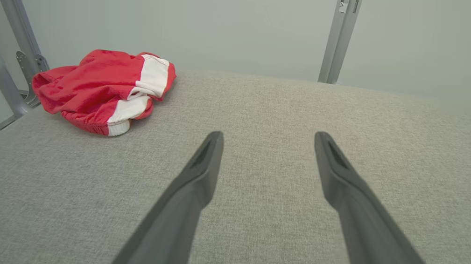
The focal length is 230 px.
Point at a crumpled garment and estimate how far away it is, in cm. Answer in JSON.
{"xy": [103, 87], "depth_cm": 26.0}
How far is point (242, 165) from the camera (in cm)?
24.1
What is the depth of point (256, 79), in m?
0.446
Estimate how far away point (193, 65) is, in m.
0.770
